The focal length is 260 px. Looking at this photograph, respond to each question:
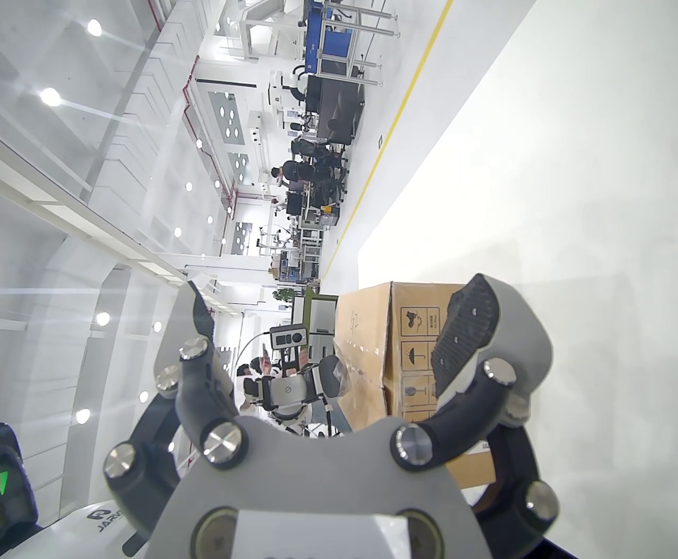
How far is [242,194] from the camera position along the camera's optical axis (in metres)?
7.04

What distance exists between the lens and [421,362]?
0.917 feet

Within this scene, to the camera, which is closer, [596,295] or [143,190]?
[596,295]

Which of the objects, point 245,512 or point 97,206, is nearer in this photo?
point 245,512

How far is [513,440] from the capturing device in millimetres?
68

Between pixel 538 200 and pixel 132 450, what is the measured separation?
377 millimetres

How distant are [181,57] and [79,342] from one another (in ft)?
19.11

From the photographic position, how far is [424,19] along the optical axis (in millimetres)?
2029

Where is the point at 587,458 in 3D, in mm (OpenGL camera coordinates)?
(234, -172, -205)

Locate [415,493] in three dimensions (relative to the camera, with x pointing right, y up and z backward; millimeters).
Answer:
(16, -44, -48)

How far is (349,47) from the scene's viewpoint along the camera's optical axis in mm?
2714

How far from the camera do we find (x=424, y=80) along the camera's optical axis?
6.640 feet

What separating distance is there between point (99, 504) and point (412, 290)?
2.144 feet

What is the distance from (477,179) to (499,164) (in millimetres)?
43

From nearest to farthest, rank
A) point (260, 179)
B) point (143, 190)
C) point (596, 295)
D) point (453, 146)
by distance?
1. point (596, 295)
2. point (453, 146)
3. point (143, 190)
4. point (260, 179)

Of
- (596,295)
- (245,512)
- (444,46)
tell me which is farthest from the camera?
(444,46)

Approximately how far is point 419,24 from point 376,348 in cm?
306.2

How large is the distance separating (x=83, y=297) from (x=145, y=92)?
3845mm

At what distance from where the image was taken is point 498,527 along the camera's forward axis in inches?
2.12

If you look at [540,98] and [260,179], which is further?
[260,179]

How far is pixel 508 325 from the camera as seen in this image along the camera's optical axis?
0.07m

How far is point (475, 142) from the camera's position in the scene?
0.38 m

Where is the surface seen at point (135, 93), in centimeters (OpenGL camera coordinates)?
(-357.8, 320.3, -420.0)
